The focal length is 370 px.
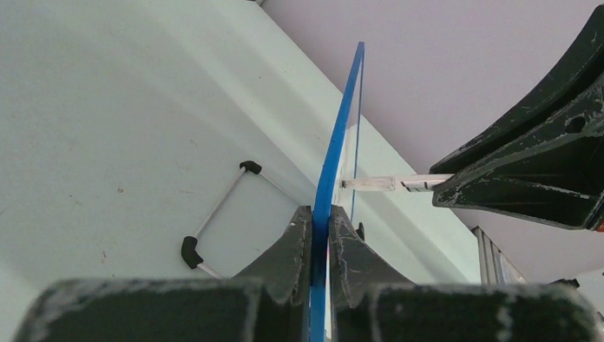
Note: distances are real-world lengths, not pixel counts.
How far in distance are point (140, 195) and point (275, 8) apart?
0.659 m

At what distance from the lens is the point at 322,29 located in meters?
0.815

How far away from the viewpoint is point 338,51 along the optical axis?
81.6cm

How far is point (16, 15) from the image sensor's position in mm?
349

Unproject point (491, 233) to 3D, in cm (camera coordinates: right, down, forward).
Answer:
(44.3, 14.5, 84.2)

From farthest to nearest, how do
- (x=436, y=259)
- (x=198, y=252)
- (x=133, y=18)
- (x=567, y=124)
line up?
(x=436, y=259)
(x=133, y=18)
(x=198, y=252)
(x=567, y=124)

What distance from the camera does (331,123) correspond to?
66.5 centimetres

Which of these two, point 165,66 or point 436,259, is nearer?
point 165,66

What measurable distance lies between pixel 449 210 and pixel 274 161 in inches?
19.39

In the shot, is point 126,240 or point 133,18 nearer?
point 126,240

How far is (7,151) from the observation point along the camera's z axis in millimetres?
268

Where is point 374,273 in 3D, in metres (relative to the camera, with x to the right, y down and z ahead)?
(0.016, 0.022, 0.080)

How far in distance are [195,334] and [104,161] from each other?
0.318 metres

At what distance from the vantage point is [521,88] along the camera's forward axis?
0.698 m

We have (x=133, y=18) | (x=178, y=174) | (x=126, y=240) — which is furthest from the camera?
(x=133, y=18)

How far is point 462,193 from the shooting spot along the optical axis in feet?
0.667

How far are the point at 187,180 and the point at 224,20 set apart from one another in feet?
1.295

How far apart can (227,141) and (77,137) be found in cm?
15.8

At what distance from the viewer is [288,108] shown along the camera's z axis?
1.937 feet

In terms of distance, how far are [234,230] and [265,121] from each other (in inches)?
8.21

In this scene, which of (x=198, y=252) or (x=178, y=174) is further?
(x=178, y=174)

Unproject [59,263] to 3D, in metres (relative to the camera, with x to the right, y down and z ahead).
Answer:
(-0.152, 0.058, 0.245)

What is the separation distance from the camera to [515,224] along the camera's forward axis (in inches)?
32.01
